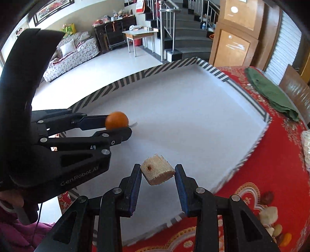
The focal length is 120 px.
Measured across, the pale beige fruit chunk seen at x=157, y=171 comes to 1.0 inches.
